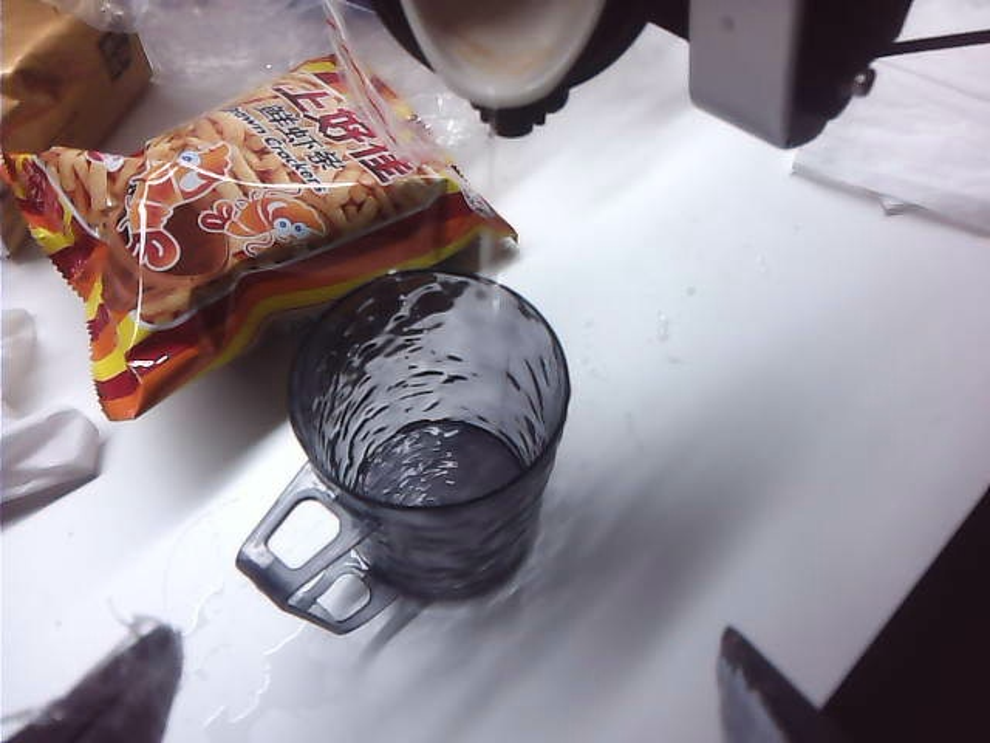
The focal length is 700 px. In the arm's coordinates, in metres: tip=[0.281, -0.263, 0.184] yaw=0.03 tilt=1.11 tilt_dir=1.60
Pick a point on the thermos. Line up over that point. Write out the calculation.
Thermos: pixel (505, 47)
Going straight down, the gripper lands: below the picture
Gap right in the picture ≈ 0.007 m
Gap up in the picture ≈ 0.101 m
Picture right, in the arm's axes = (cos(yaw), sin(yaw)) = (cos(0.03), sin(0.03)) = (1.000, 0.030)
Picture up, in the arm's axes = (-sin(yaw), cos(yaw)) = (-0.030, 1.000)
Move = gap right × picture right + gap up × picture up = 0.007 × (1.000, 0.030) + 0.101 × (-0.030, 1.000) = (0.004, 0.101) m
Target = tip + move = (0.281, -0.263) + (0.004, 0.101) = (0.285, -0.162) m
Length of the move = √(0.004² + 0.101²) = 0.101 m
Lined up to begin with (within 0.02 m)? 0.101 ≥ 0.02, so no
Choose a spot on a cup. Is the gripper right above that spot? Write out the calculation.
Cup: pixel (429, 435)
Going straight down, the gripper lands: below the picture
Gap right in the picture ≈ -0.023 m
Gap up in the picture ≈ 0.111 m
Picture right, in the arm's axes = (cos(yaw), sin(yaw)) = (cos(0.03), sin(0.03)) = (1.000, 0.030)
Picture up, in the arm's axes = (-sin(yaw), cos(yaw)) = (-0.030, 1.000)
Move = gap right × picture right + gap up × picture up = -0.023 × (1.000, 0.030) + 0.111 × (-0.030, 1.000) = (-0.026, 0.110) m
Target = tip + move = (0.281, -0.263) + (-0.026, 0.110) = (0.255, -0.153) m
Length of the move = √((-0.026)² + 0.110²) = 0.113 m
Lined up (within 0.02 m)? 0.113 ≥ 0.02, so no
